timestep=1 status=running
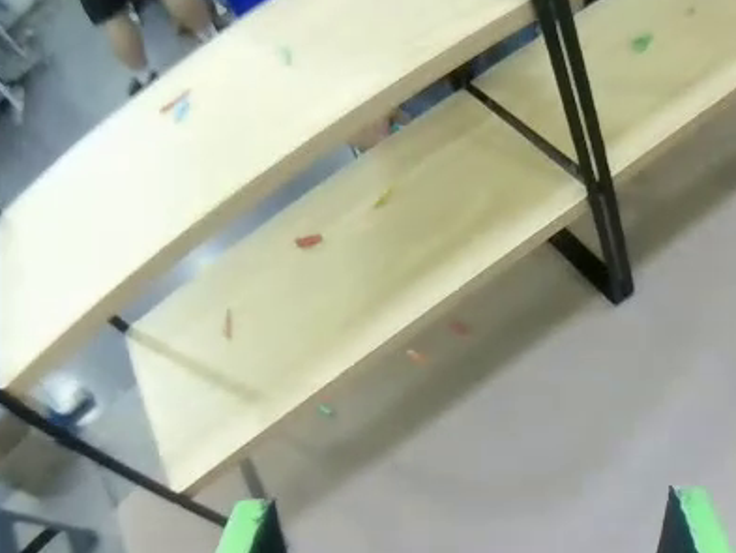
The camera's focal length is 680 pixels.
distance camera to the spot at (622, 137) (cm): 51.4
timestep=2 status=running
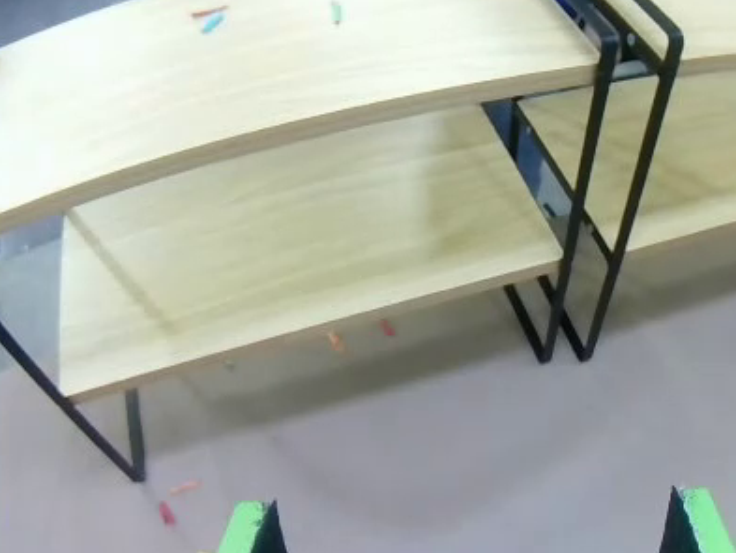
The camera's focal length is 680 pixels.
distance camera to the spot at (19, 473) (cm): 61.6
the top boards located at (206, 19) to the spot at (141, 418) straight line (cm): 39.2
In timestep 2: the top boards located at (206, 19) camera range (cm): 42.4
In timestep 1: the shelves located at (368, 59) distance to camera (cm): 39.4
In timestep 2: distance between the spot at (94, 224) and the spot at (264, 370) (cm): 21.5
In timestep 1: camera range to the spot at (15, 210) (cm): 50.2
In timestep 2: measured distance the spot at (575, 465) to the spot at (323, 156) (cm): 35.4
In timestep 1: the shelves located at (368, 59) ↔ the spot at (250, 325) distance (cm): 26.5
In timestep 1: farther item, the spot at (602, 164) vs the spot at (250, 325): spot at (250, 325)
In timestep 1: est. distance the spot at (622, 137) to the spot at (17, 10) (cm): 505.2
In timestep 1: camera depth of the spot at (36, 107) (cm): 338.1
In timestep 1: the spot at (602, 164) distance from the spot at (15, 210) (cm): 45.9
